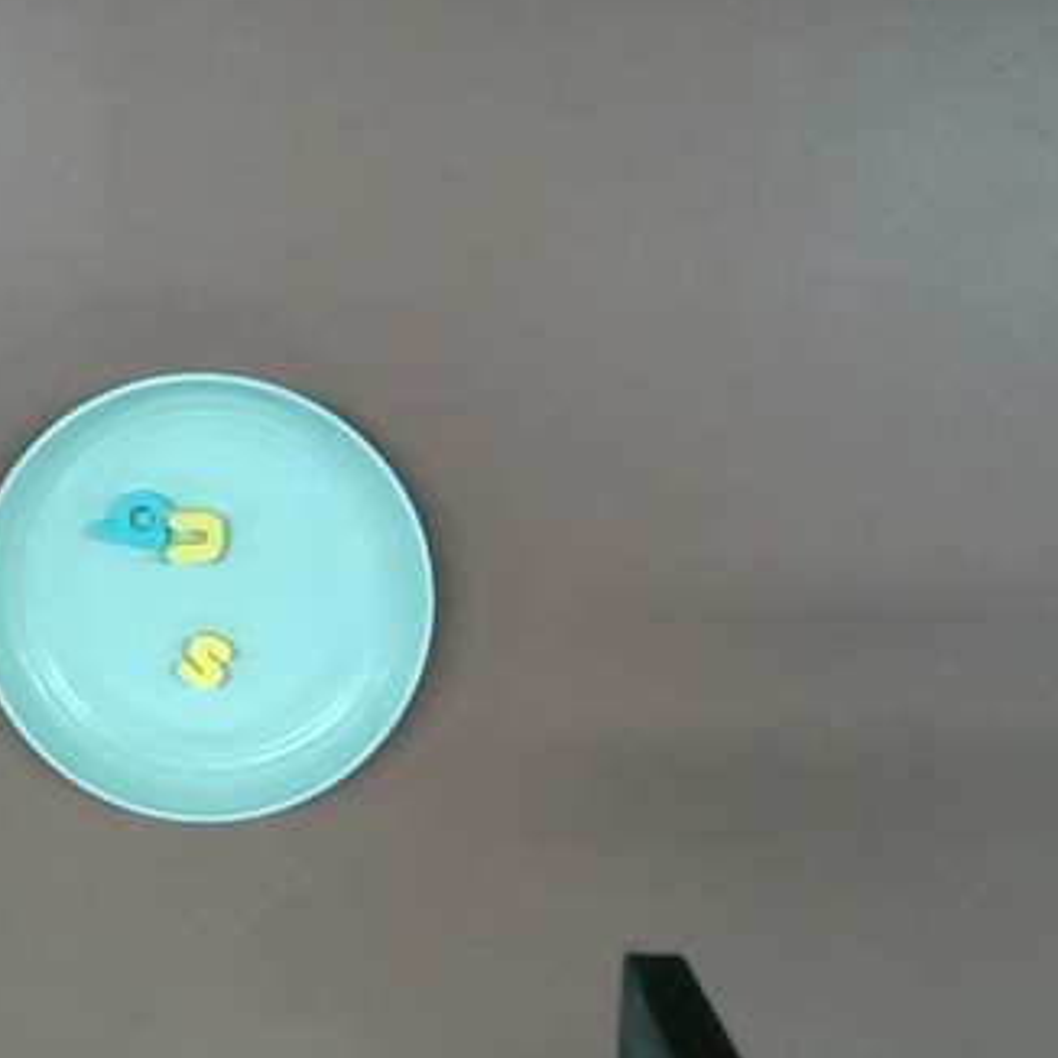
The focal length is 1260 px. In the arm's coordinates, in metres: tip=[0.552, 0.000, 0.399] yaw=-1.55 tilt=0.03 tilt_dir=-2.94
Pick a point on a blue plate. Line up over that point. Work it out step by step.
Blue plate: at (319, 582)
Where the gripper would land: (307, 528)
Offset right in the image ≈ 0.005 m
Offset up in the image ≈ -0.024 m
Image right, in the arm's axes = (cos(yaw), sin(yaw)) = (cos(-1.55), sin(-1.55)) = (0.021, -1.000)
Image up, in the arm's axes = (-sin(yaw), cos(yaw)) = (1.000, 0.021)
Move = offset right × image right + offset up × image up = 0.005 × (0.021, -1.000) + (-0.024) × (1.000, 0.021) = (-0.024, -0.006) m
Goal = tip + move = (0.552, 0.000) + (-0.024, -0.006) = (0.528, -0.006) m
Length of the move = √((-0.024)² + (-0.006)²) = 0.025 m
Lined up to begin with (within 0.02 m)? 0.025 ≥ 0.02, so no
